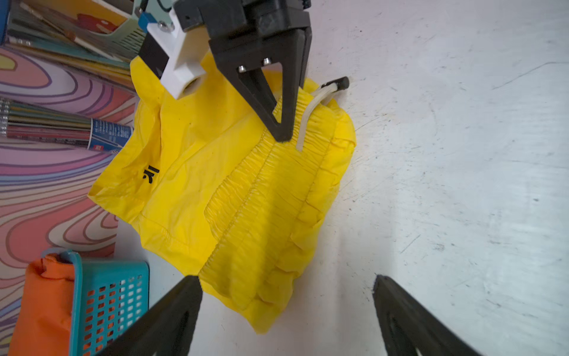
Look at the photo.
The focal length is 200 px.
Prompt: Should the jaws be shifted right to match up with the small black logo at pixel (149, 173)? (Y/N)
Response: N

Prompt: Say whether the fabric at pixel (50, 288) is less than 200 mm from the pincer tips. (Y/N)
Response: N

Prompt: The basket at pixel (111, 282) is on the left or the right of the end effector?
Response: Left!

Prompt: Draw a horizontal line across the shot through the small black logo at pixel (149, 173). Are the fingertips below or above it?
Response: In the shot, the fingertips are below the small black logo at pixel (149, 173).

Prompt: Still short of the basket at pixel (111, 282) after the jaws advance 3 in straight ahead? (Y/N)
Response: Y

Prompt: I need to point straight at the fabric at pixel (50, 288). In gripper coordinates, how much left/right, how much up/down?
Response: The alignment correction needed for the fabric at pixel (50, 288) in gripper coordinates is 31.4 cm left and 15.8 cm down.

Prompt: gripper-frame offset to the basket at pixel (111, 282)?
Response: The hand-frame displacement from the fingertips to the basket at pixel (111, 282) is 27.2 cm left, 19.3 cm down and 14.4 cm forward.

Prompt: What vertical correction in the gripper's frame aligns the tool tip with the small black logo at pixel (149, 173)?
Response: For the arm to point straight at the small black logo at pixel (149, 173), its up/down shift in the end effector's frame is 6.8 cm down.

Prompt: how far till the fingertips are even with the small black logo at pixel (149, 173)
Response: The small black logo at pixel (149, 173) is 25.2 cm ahead.

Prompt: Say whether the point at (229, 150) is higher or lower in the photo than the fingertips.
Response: The point at (229, 150) is higher in the photo.

